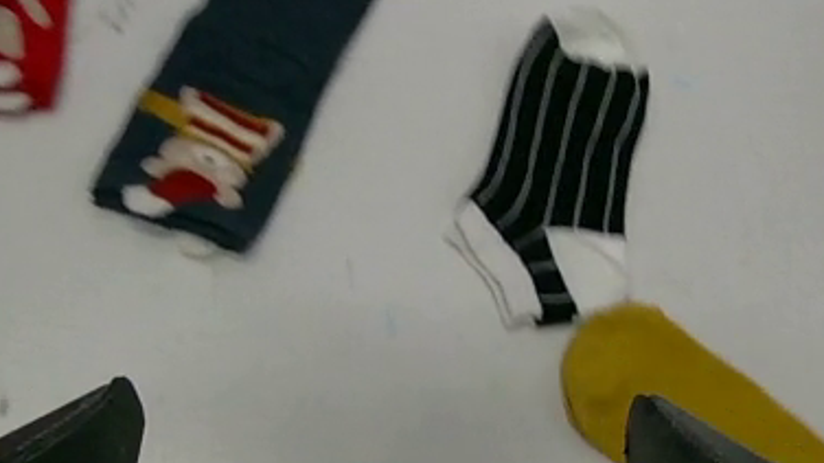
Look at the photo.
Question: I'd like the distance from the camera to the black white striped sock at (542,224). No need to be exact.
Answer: Approximately 18 inches.

